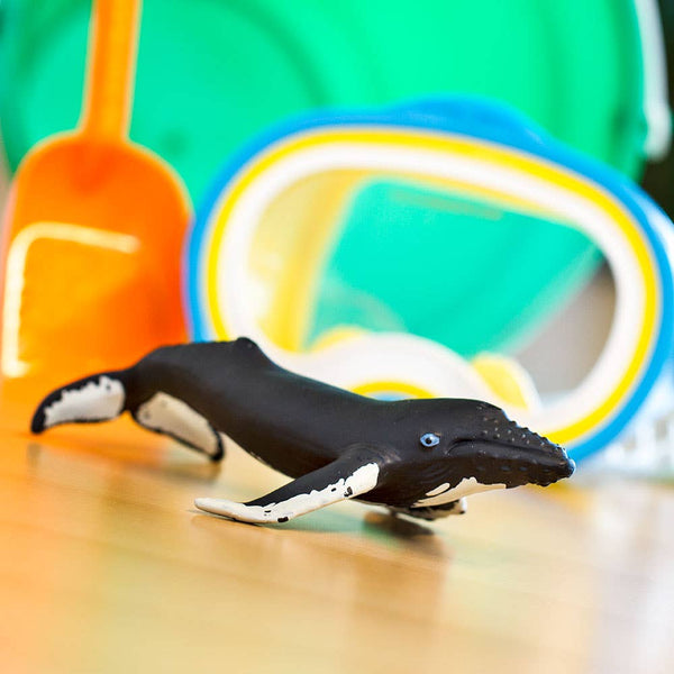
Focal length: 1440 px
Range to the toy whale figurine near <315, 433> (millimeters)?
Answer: 442 mm
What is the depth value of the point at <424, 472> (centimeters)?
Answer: 42.4 cm
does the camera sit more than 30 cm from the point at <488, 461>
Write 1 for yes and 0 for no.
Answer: 1
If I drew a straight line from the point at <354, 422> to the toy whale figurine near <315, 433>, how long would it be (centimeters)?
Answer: 1.3 cm
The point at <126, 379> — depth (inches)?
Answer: 20.9 in
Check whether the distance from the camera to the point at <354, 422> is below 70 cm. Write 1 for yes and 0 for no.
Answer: 1
